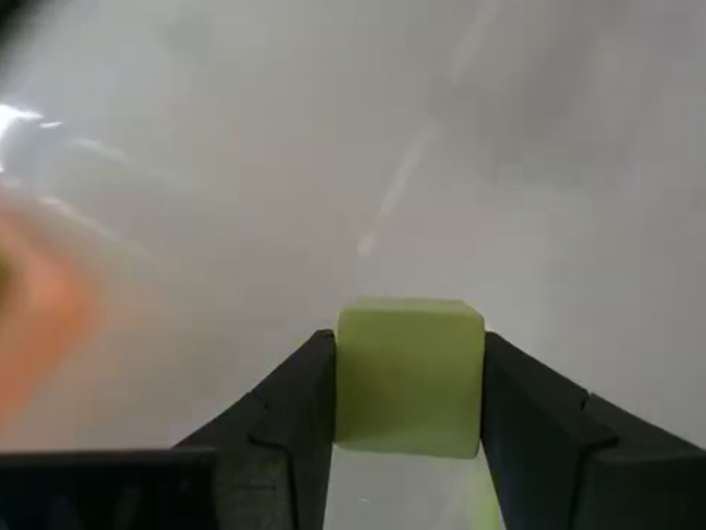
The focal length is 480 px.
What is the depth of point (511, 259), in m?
0.268
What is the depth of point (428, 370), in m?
0.103
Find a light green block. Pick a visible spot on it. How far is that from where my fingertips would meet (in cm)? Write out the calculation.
Where the fingertips would meet: pixel (405, 353), depth ≈ 11.0 cm
Light green block: pixel (408, 374), depth ≈ 10.4 cm
Ahead = object depth - fingertip depth = 10.4 - 11.0 = -0.6 cm
Right of the fingertips ≈ 0.0 cm
Down from the fingertips ≈ 0.4 cm
Distance = sqrt(ahead^2 + right^2 + down^2) = sqrt((-0.6)^2 + 0.0^2 + 0.4^2) = 0.7 cm
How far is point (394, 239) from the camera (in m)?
0.272
